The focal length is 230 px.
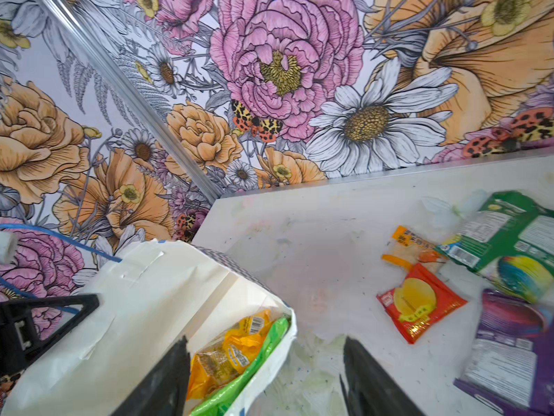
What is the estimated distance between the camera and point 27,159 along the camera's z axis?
532 mm

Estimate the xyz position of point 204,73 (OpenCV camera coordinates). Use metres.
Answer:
(-0.192, -0.327, 0.620)

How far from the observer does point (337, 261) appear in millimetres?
518

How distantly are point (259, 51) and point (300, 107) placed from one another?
0.15m

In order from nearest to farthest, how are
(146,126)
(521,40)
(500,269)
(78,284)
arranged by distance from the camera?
(500,269), (521,40), (78,284), (146,126)

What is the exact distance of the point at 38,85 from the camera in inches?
22.15

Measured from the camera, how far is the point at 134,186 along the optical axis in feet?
2.41

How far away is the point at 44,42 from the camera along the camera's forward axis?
1.898 ft

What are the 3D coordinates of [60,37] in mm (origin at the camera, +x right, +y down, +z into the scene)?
(-568, -415, 605)

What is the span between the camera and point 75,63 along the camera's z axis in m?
0.63

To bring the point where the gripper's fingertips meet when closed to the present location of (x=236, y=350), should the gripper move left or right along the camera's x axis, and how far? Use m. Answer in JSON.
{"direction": "left", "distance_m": 0.039}

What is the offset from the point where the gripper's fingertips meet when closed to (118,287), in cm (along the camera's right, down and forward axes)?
(-19.8, 4.1, 19.2)

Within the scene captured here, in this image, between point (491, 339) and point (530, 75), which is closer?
point (491, 339)

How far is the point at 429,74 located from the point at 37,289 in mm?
961

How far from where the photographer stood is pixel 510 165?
0.48 m

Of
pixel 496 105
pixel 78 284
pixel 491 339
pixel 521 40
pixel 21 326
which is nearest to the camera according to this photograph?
pixel 21 326

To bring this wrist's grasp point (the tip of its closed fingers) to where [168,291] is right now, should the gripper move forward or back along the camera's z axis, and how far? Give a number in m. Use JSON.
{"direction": "forward", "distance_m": 0.206}

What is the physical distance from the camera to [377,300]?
1.404 feet

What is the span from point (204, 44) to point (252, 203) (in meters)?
0.44

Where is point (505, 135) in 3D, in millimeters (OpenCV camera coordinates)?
(457, -134, 503)

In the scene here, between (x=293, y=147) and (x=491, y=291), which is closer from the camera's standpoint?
(x=491, y=291)

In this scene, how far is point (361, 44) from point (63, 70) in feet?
2.42

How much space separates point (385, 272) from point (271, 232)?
1.041 feet

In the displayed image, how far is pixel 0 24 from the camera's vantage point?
0.52 metres

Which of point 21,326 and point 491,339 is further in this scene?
point 491,339

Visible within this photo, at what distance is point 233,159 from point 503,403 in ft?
2.55

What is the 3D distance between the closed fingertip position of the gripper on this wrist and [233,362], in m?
0.17
